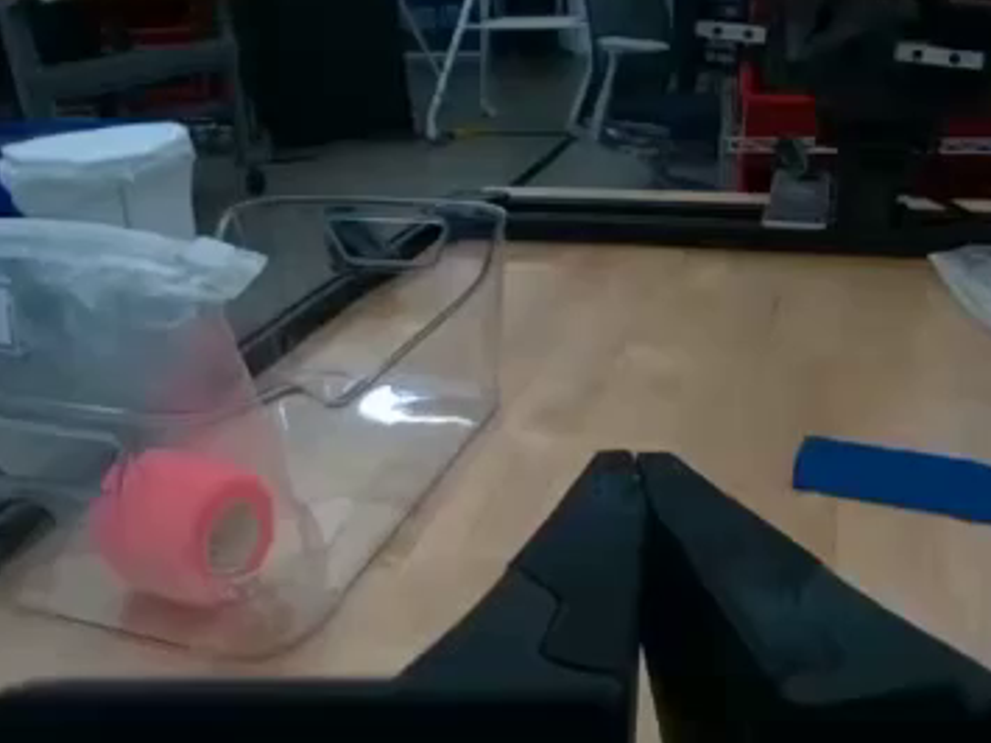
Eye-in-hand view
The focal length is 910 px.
How far forward until the jaws are level with the roll? Reply in plain English.
=> The forward offset of the roll from the gripper's fingertips along the gripper's axis is 196 mm.
What direction, left or right, puts the gripper in line with the roll? Reply in plain English.
=> To line up with the roll, the gripper must shift left.
Up or down in the image to point at the roll? Reply in plain English.
=> Pointing the TCP at the roll means moving it in the image down.
